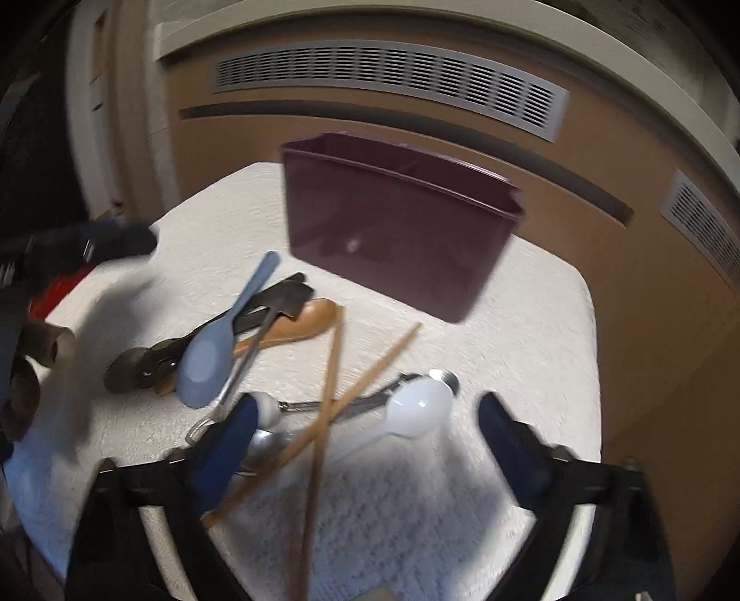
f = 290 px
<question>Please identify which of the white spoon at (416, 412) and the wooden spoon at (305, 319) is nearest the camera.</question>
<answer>the white spoon</answer>
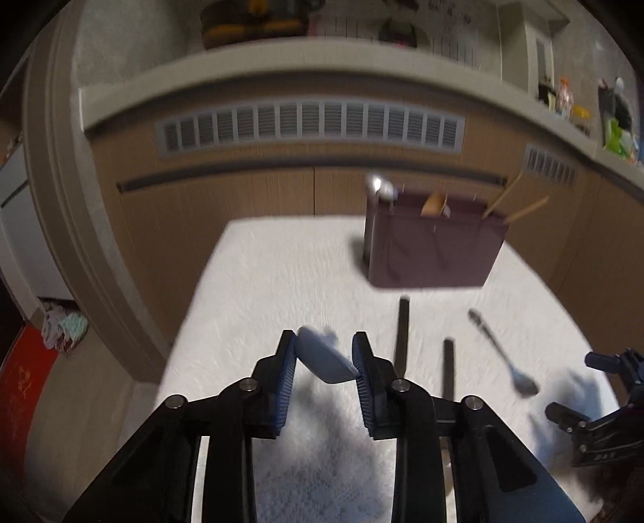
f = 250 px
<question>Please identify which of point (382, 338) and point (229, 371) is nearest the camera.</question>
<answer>point (229, 371)</answer>
